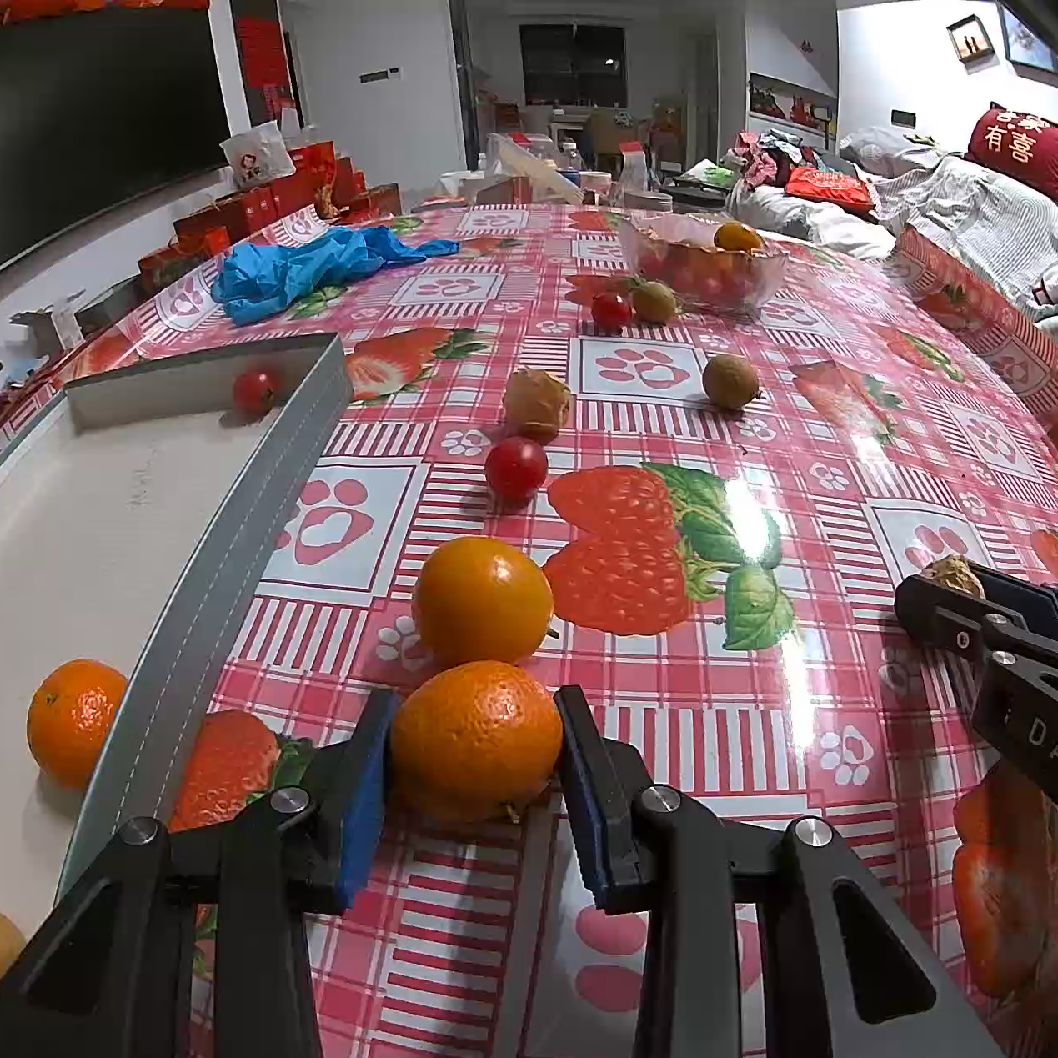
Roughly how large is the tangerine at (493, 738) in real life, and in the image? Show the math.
True size ≈ 3.4 cm
Opposite edges: (391, 751), (561, 731)
Size in pixels = √((561 − 391)² + (751 − 731)²) = 171 px
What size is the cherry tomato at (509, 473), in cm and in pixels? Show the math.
True size ≈ 2.2 cm
Opposite edges: (494, 492), (536, 443)
Size in pixels = √((536 − 494)² + (492 − 443)²) = 65 px
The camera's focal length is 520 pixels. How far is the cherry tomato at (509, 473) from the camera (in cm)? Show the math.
Depth = focal length × true size ÷ size in pixels = 520 × 2.2 ÷ 65 = 17.6 cm
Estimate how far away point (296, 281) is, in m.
0.337
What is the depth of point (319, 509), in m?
0.187
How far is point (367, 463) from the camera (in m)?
0.203
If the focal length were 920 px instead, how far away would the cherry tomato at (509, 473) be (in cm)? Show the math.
Depth = focal length × true size ÷ size in pixels = 920 × 2.2 ÷ 65 = 31.1 cm
